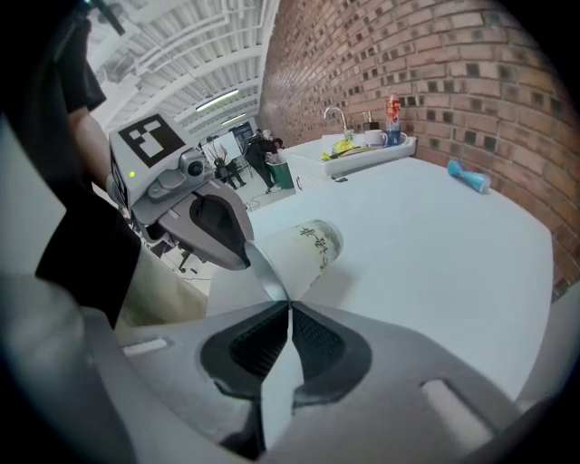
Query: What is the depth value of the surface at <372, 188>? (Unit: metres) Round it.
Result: 0.33 m
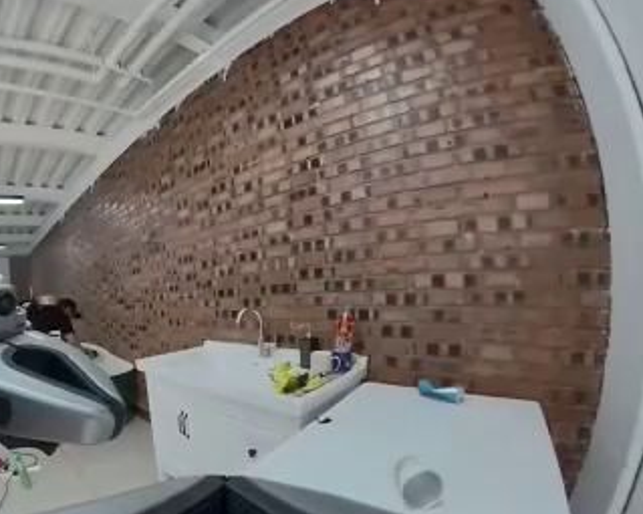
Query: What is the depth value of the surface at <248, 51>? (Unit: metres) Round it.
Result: 1.65 m
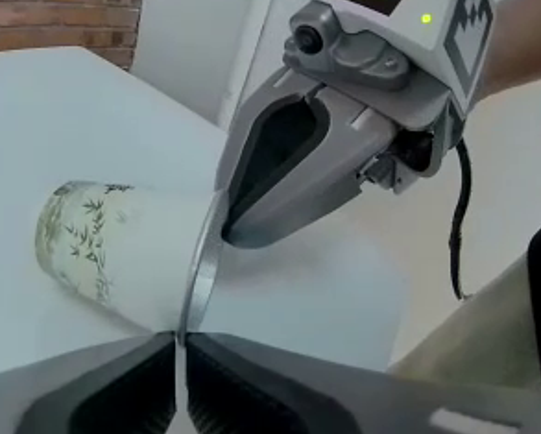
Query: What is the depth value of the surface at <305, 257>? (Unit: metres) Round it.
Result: 0.29 m
